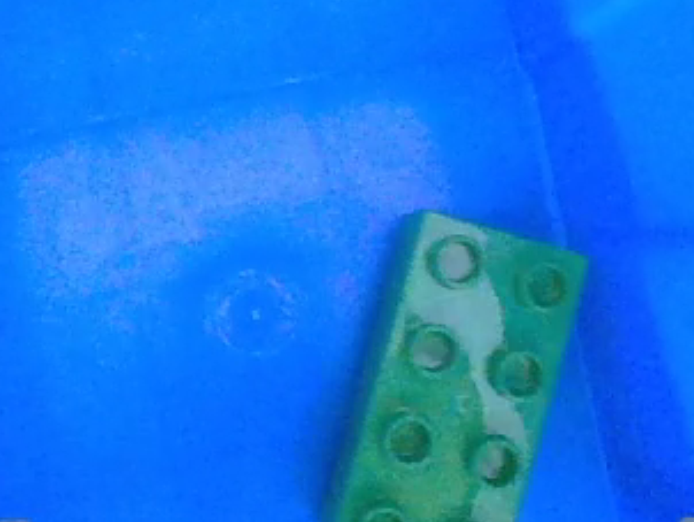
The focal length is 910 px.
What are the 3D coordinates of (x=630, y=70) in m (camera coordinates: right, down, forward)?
(0.045, -0.030, 0.142)

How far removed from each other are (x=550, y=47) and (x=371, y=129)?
37mm

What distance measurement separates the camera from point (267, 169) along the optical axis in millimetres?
175

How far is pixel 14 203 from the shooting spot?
0.556ft

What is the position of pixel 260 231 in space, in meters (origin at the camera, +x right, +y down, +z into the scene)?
(-0.017, -0.006, 0.174)

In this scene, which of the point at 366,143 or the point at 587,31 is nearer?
the point at 587,31

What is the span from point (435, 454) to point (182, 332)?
5.3 centimetres

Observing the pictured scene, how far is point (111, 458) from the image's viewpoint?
17.2 cm

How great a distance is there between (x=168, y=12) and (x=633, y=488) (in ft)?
0.42

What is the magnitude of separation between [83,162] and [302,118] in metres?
0.04

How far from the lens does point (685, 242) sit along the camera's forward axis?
137 millimetres

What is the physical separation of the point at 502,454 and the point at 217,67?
89 mm

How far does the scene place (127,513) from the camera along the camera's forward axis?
0.17 meters

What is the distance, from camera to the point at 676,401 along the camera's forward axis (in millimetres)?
150

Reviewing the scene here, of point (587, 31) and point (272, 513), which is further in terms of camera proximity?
point (272, 513)

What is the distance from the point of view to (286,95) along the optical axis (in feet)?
0.57

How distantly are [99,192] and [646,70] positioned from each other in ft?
0.33

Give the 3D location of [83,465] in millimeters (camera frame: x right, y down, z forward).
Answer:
(-50, 38, 171)

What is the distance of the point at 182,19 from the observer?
6.80 inches

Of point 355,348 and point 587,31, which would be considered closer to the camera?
point 587,31

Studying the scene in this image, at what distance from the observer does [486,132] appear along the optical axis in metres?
0.18
